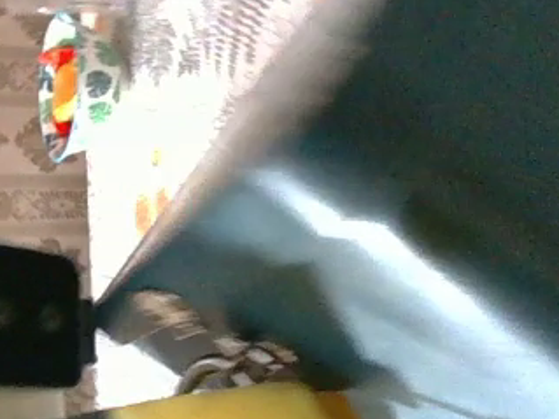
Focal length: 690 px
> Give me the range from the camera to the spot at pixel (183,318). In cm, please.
approx. 14.2 cm
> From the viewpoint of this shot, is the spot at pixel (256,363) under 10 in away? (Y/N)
Y
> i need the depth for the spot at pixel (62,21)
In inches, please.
approx. 21.9 in
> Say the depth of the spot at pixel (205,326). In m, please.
approx. 0.143 m
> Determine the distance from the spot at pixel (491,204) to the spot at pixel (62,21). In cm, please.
approx. 53.7 cm
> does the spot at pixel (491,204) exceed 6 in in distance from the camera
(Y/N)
N
